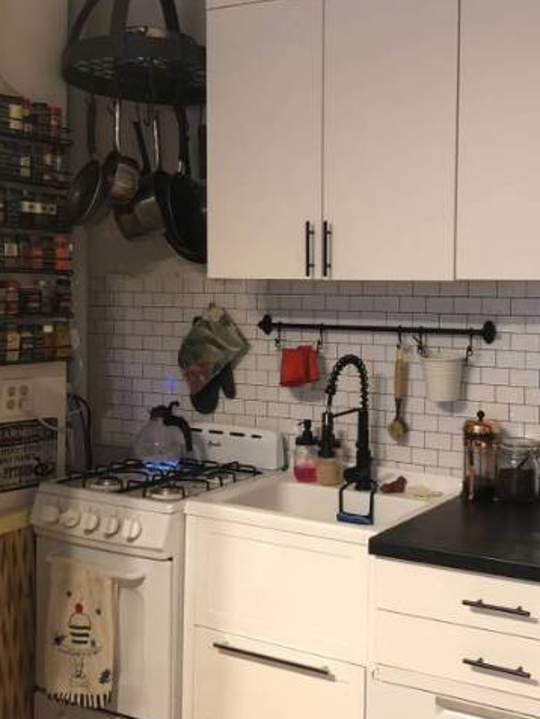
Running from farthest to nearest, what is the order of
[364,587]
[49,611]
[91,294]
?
[91,294] → [49,611] → [364,587]

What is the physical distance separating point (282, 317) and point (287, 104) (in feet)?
2.40

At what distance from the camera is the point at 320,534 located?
241 cm

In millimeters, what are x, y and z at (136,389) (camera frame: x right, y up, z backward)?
(-477, -107, -3414)

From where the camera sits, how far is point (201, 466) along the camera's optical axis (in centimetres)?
309

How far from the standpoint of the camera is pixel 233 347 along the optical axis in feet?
10.3

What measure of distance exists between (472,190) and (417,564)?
0.93m

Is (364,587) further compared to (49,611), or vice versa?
(49,611)

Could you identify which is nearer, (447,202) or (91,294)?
(447,202)

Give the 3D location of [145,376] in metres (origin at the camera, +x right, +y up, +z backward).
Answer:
(-0.44, -0.06, -3.38)

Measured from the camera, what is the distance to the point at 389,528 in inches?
90.1

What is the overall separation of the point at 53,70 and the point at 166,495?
55.3 inches

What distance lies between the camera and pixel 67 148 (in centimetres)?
299

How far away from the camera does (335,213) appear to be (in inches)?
101

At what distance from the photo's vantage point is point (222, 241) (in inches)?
109

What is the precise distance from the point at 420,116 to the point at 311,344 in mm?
877

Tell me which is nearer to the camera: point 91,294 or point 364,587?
point 364,587

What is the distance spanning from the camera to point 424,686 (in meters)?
2.17

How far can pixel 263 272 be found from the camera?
2.69 m

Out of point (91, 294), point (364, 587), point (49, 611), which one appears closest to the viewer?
point (364, 587)

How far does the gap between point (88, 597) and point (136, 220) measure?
1.19m

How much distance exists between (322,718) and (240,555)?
459mm

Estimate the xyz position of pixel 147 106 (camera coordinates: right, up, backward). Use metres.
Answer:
(-0.43, 0.88, -3.27)
